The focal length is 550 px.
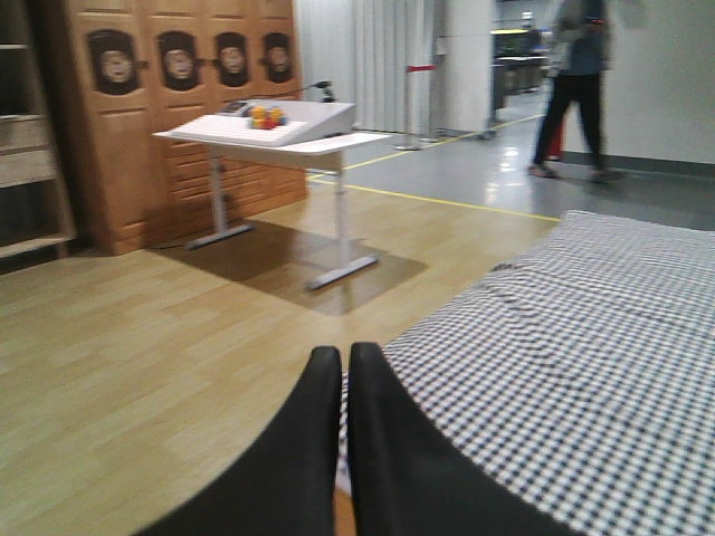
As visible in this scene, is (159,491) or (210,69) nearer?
(159,491)

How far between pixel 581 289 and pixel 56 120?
2.94 meters

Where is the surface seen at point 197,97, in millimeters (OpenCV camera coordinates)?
(-904, -900, 3405)

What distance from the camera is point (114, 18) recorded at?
9.581ft

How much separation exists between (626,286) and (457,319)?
0.49 m

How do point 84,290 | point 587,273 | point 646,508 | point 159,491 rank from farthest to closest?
1. point 84,290
2. point 159,491
3. point 587,273
4. point 646,508

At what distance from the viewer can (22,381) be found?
1960 millimetres

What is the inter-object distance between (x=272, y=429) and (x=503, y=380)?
88.7 centimetres

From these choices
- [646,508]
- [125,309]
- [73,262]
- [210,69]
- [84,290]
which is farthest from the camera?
[210,69]

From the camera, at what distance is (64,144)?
3.13 metres

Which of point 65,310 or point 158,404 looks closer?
point 158,404

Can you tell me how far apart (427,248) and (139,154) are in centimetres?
171.0

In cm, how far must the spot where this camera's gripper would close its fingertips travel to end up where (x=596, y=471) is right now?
77.1

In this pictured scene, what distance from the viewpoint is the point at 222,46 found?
3.48m

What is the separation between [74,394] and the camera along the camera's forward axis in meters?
1.87

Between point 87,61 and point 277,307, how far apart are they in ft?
5.53

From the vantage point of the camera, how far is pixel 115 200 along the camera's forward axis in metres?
3.10

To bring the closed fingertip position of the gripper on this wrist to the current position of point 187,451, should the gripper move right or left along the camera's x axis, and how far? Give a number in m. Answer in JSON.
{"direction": "left", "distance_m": 0.444}

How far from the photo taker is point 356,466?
7.6 cm

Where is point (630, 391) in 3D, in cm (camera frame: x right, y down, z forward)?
(46.9, 24.1, 91.8)

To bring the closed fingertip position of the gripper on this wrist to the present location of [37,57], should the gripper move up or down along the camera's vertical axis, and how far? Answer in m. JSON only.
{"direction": "up", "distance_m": 1.022}

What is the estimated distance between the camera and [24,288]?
276.1 cm

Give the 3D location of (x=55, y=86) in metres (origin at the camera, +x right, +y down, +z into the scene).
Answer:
(-1.542, -0.844, 2.978)

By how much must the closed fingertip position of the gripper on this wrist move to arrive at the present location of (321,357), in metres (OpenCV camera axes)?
(-0.006, -0.004, 0.006)

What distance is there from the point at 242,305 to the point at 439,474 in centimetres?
227.2

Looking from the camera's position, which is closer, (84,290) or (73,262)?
(84,290)

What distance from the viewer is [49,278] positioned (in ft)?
9.46
